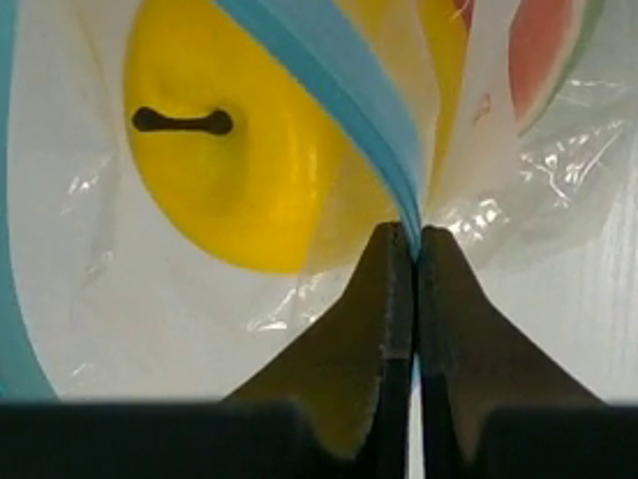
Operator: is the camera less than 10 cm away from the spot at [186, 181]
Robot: no
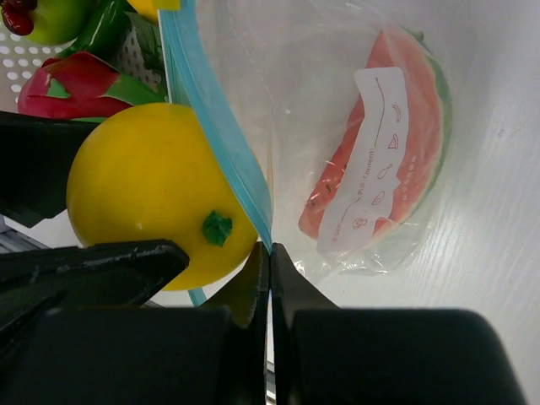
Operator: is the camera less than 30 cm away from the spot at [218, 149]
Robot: yes
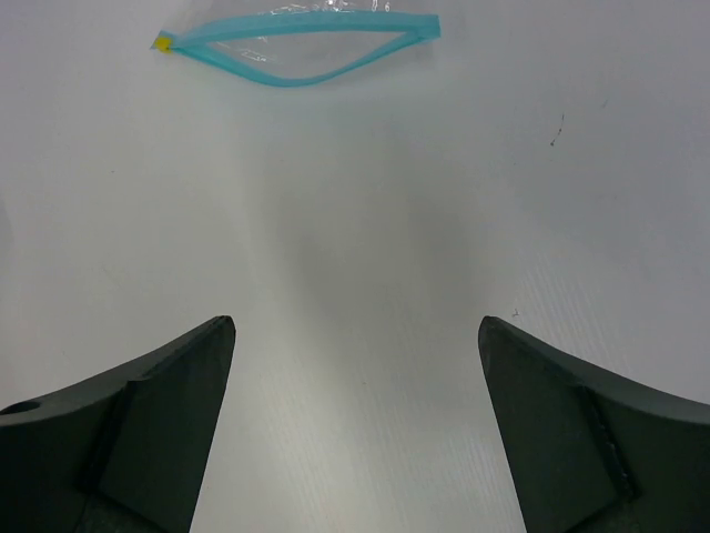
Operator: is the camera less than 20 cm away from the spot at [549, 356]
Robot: yes
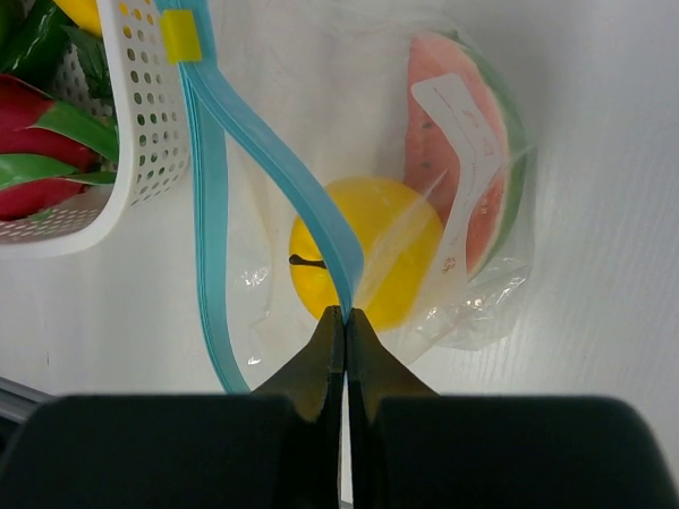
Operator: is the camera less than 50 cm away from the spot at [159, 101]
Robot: yes
